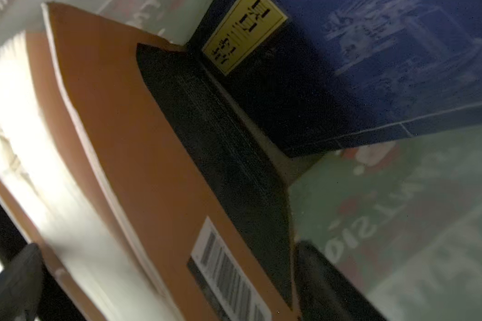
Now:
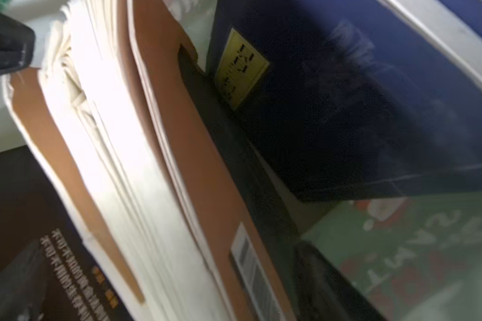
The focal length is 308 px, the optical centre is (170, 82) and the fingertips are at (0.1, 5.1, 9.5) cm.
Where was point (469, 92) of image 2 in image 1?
out of view
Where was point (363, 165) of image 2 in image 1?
[373, 112]
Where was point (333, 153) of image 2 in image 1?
[342, 103]
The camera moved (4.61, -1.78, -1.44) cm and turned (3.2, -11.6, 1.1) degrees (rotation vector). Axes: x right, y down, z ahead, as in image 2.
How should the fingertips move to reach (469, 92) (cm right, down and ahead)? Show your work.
Match in image 1: out of view, so can't triangulate
Depth by eye ≈ 9.6 cm
Right of the camera = (x − centre x) × depth / focal length = (469 − 170) × 9.6 / 308 = 9.3 cm
Down from the camera = (y − centre y) × depth / focal length = (92 − 82) × 9.6 / 308 = 0.3 cm
Offset = (right, down, depth) − fingertips = (9.3, 0.3, 9.6) − (0.1, 5.1, 9.5) = (9.2, -4.8, 0.1) cm
Between the fingers? no
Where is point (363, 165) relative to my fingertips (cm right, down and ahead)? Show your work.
Match in image 1: (373, 112)
Lens distortion: small
Corrected for the turn = (373, 112) rotated by (-3.2, 11.6, -1.1) degrees = (481, 131)
Disparity in x = 481 − 363 = 118 px
Pixels from centre = 481 − 170 = 311 px
Depth = (focal length × move right − pixels from centre × move ahead) / disparity = (308 × 4.61 − 311 × (-1.44)) / 118 = (1419.88 − (-447.84)) / 118 = 1867.72 / 118 = 15.8 cm
Right of the camera ≈ 9.9 cm
Down from the camera ≈ 4.0 cm
Offset = (right, down, depth) − fingertips = (9.9, 4.0, 15.8) − (0.1, 5.1, 9.5) = (9.8, -1.1, 6.3) cm
Between the fingers? no
